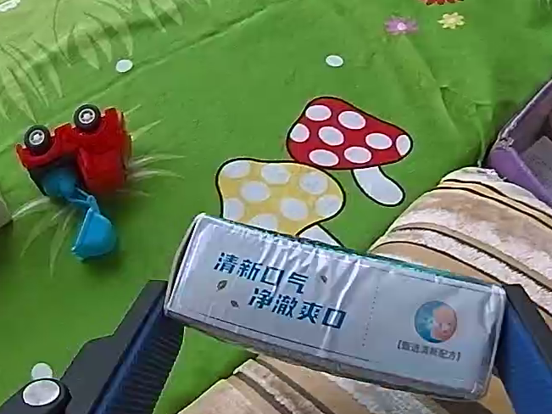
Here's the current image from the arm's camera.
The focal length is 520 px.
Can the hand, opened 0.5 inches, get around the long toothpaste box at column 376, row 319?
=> nope
